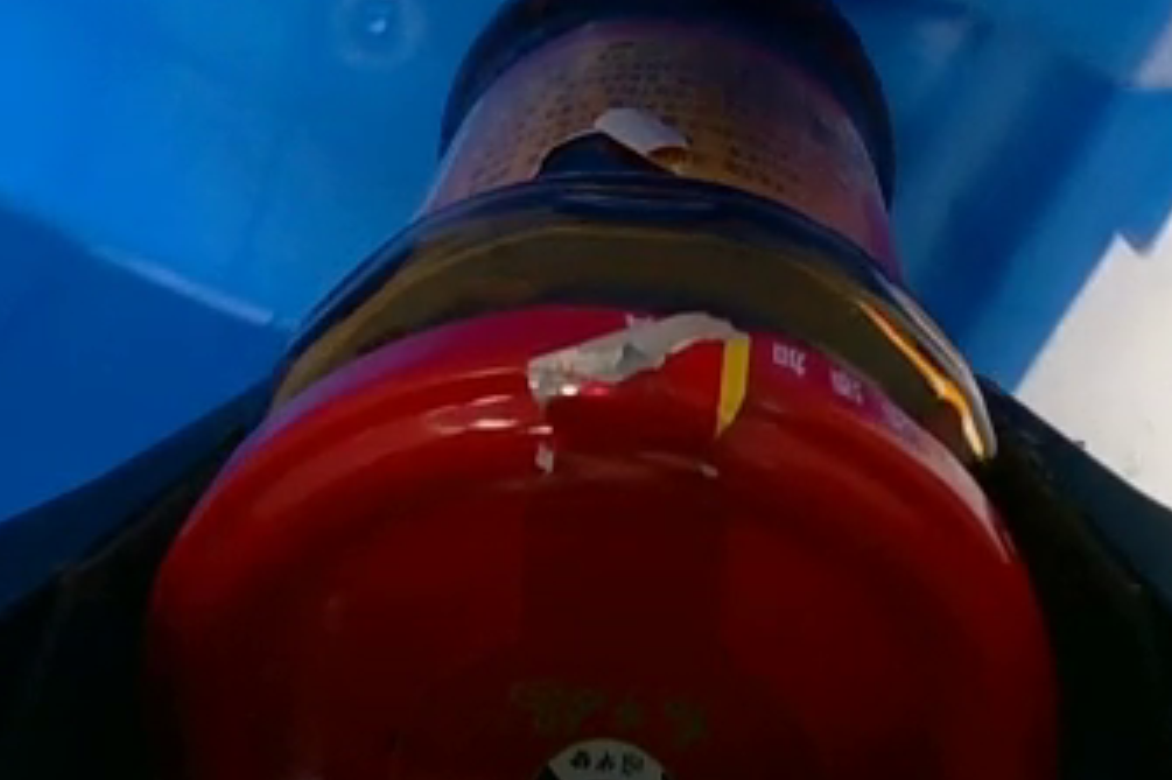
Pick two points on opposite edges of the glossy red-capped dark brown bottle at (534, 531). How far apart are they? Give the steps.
Actual size ≈ 6.3 cm
Endpoints: (151, 631), (981, 416)
Size in the image = √((981 - 151)² + (631 - 416)²) = 857 px
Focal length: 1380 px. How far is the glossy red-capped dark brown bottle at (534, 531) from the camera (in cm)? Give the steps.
Distance = focal length · actual size / size in the image = 1380 · 6.3 / 857 = 10.1 cm
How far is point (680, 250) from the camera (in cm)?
9.9
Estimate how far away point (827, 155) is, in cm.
14.2
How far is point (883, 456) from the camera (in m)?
0.09
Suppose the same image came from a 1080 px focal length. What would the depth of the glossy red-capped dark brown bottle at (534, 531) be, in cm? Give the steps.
Distance = focal length · actual size / size in the image = 1080 · 6.3 / 857 = 7.9 cm
